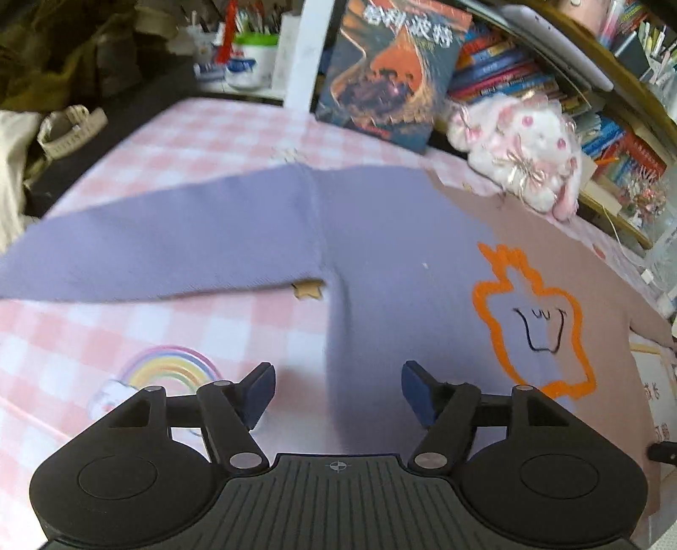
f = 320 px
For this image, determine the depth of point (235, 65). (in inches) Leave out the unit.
15.9
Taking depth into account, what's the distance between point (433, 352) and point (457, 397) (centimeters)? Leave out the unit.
11.2
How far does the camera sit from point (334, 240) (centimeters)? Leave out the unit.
23.6
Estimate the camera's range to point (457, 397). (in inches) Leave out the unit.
3.4
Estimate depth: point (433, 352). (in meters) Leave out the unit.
0.196
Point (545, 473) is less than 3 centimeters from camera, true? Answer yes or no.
no
